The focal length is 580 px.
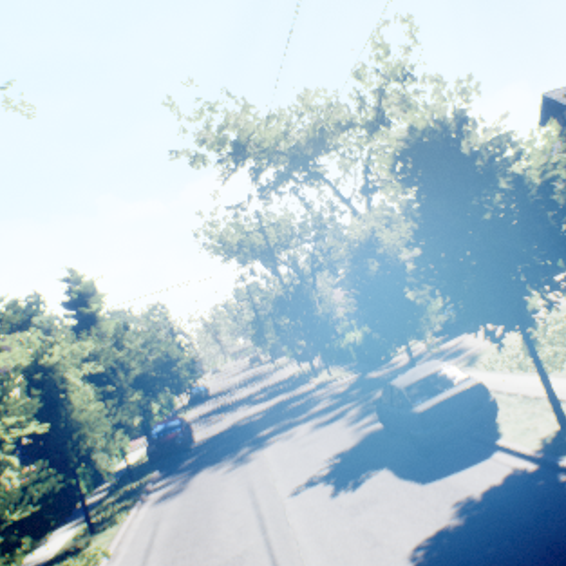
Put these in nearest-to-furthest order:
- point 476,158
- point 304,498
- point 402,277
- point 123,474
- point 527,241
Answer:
1. point 527,241
2. point 476,158
3. point 304,498
4. point 402,277
5. point 123,474

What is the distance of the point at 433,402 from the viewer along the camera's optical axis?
12.6 m

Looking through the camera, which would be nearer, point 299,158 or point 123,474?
point 123,474

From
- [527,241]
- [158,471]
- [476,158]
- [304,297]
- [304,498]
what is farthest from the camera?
[304,297]

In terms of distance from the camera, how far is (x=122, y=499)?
21756mm

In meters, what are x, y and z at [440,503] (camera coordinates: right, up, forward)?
(2.74, -3.77, 10.25)

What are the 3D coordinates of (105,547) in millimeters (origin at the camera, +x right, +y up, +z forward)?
(-4597, -6849, 16076)

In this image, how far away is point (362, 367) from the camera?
34.5 meters

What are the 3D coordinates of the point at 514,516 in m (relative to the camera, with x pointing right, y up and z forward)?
(3.42, -3.40, 8.69)

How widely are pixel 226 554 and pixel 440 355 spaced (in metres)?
17.4

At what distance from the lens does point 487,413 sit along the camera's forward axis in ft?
41.0

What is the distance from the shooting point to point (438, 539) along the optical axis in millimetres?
8924

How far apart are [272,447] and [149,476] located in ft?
22.0

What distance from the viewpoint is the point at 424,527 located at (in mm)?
9570

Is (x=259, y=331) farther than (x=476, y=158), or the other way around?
(x=259, y=331)

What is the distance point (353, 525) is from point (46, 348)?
38.8ft

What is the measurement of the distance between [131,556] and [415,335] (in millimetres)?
10710

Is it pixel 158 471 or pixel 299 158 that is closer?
pixel 158 471

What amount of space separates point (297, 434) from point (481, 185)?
1336 cm

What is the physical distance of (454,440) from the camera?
12.5 m

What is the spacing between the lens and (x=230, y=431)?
98.5 ft

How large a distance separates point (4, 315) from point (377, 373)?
21.5m

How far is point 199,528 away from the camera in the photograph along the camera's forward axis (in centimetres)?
1464
